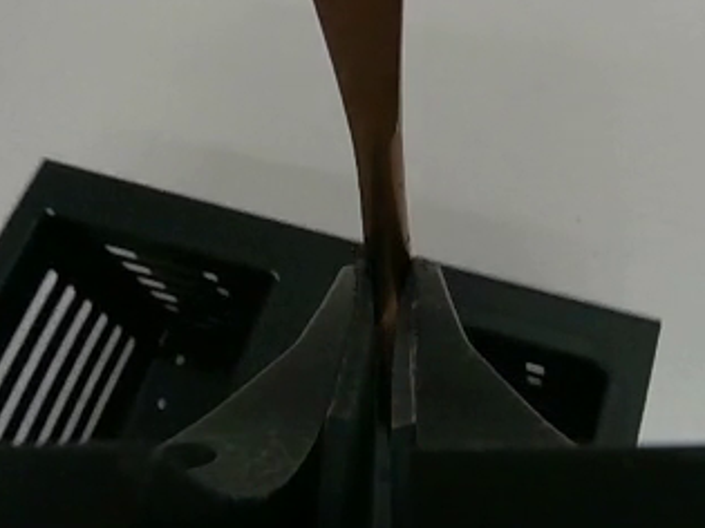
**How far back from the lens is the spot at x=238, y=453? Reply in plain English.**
Roughly 7.7 cm from the viewpoint.

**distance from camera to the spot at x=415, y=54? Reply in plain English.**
It's 42.8 cm away.

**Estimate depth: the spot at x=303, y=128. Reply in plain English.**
41.9 cm or so.

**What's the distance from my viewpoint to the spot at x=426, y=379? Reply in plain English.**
Around 9.5 cm.

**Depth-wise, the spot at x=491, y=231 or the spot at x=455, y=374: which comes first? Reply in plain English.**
Going with the spot at x=455, y=374.

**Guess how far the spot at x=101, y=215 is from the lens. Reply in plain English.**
26.0 cm or so.

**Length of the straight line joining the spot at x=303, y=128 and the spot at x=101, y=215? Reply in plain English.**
It comes to 17.4 cm.

